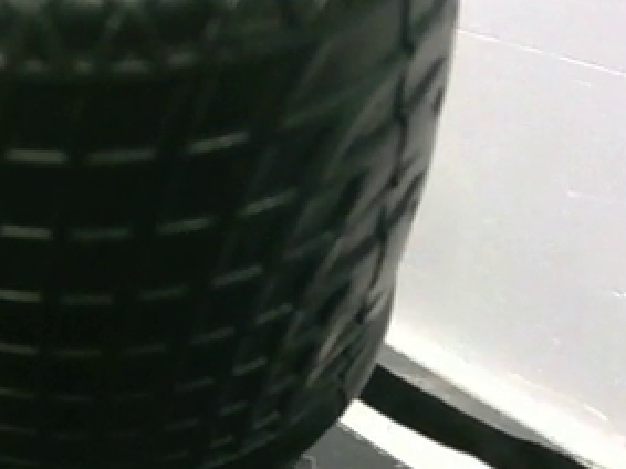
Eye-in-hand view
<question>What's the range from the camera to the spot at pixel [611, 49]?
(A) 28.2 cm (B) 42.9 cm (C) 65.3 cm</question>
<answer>(C)</answer>
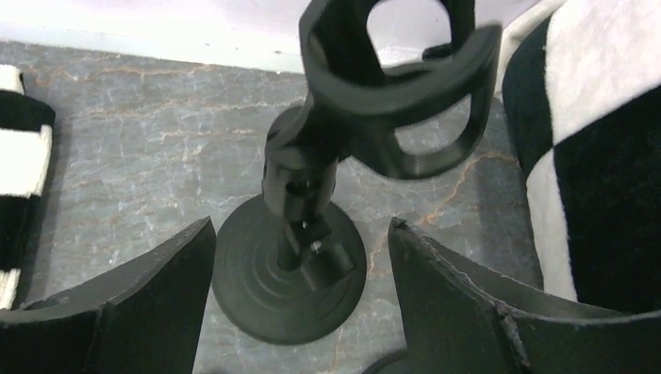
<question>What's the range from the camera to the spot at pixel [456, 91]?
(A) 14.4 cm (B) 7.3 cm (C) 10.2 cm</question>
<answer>(B)</answer>
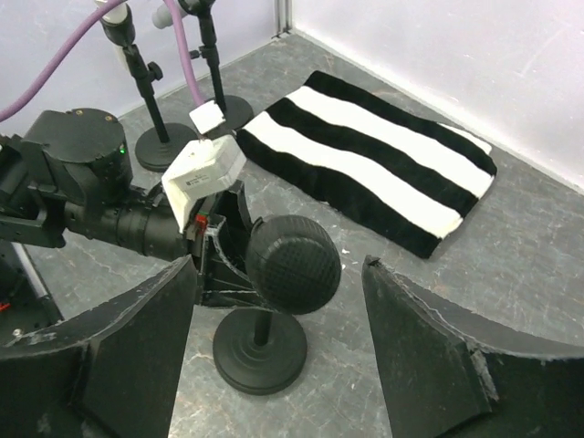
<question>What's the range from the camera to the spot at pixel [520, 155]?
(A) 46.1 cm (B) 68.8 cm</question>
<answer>(B)</answer>
